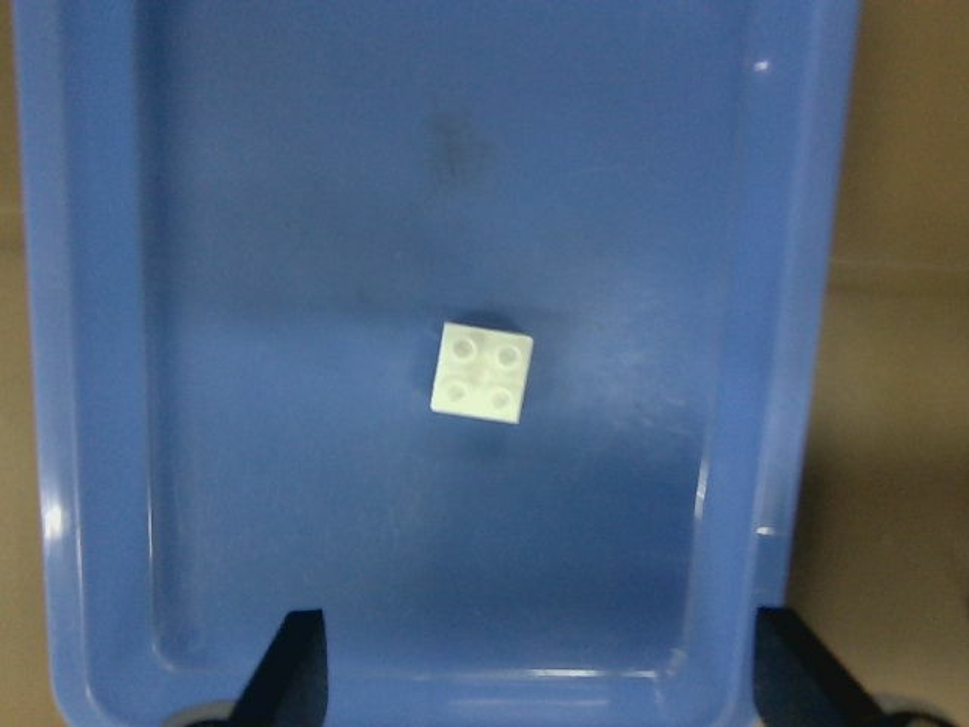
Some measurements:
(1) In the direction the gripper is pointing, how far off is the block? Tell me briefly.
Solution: Approximately 8.6 centimetres.
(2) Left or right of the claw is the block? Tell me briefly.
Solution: That's left.
